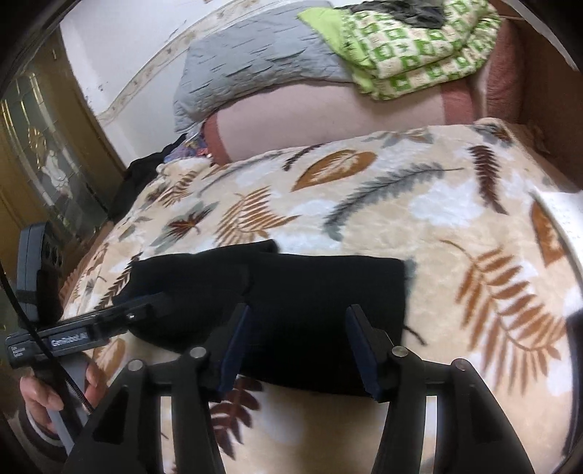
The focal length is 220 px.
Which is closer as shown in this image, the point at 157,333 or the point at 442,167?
the point at 157,333

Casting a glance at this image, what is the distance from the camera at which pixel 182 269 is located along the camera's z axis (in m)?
0.274

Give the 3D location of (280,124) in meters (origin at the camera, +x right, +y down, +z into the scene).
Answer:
(-0.043, -0.333, 0.527)

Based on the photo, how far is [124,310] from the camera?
126 mm

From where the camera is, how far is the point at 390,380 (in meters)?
0.066

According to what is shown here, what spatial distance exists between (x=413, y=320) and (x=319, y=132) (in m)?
0.497

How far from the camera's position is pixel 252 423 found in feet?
0.501

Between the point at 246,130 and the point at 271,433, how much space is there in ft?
2.170

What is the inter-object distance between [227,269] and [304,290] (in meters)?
0.100

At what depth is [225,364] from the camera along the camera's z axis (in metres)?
0.072

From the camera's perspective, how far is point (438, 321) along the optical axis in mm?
161

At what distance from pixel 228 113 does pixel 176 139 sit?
23.34 inches

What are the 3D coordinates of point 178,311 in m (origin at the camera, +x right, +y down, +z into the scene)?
(-0.145, 0.074, 0.240)

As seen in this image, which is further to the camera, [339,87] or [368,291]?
[339,87]

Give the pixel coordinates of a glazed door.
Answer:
(44, 160)

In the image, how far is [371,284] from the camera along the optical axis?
182 millimetres

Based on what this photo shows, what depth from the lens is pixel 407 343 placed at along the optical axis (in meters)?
0.162

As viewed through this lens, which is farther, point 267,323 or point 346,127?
point 346,127
